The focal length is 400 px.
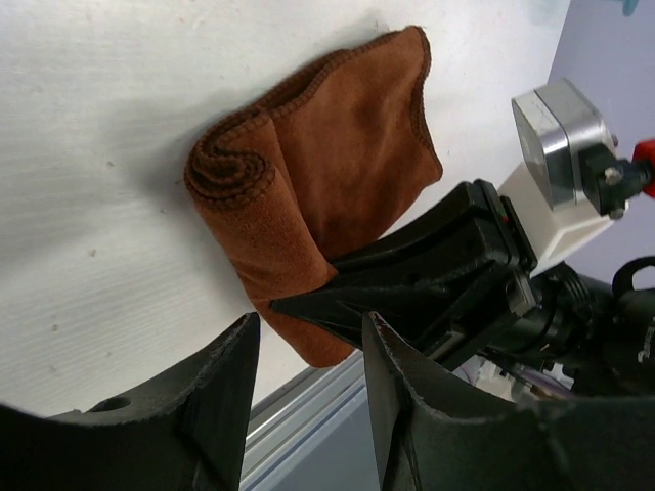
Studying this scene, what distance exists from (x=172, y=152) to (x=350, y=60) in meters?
0.119

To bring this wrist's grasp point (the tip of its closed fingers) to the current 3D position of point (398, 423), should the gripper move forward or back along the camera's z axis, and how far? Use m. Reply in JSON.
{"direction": "back", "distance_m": 0.075}

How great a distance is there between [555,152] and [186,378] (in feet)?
0.484

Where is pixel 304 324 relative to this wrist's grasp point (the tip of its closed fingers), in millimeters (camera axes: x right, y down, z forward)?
(-9, 20, 86)

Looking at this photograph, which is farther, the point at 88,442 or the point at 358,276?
the point at 358,276

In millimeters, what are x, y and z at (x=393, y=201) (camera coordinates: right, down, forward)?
(46, -37, 311)

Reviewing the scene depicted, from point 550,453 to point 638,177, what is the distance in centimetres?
15.4

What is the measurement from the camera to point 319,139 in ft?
0.782

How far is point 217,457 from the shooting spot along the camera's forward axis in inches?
3.36

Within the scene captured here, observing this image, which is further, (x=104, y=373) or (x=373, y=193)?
(x=373, y=193)

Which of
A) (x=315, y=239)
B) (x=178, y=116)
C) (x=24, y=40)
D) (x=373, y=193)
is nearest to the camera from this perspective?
(x=24, y=40)

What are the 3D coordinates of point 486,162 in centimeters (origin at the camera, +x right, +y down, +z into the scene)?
(19.6, -11.1, 51.1)

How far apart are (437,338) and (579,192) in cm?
9.4

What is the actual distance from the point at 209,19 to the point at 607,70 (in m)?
0.638

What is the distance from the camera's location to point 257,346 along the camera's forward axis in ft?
0.442

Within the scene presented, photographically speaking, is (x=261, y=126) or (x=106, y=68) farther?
(x=261, y=126)

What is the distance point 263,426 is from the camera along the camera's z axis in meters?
0.324

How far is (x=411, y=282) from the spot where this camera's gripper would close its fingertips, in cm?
6.9

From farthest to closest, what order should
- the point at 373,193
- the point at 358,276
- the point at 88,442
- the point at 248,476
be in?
the point at 248,476, the point at 373,193, the point at 358,276, the point at 88,442

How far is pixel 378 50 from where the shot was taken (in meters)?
0.245

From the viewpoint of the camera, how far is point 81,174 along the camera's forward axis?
0.160 meters

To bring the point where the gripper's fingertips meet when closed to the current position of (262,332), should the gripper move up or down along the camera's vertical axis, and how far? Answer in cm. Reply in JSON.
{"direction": "down", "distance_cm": 3.6}

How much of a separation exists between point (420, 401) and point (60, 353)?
0.178m

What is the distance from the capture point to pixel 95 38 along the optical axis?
148 millimetres

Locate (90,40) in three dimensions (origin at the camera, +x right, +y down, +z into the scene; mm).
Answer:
(-91, -78, 147)

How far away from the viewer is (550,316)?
21.2 centimetres

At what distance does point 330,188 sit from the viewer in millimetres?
265
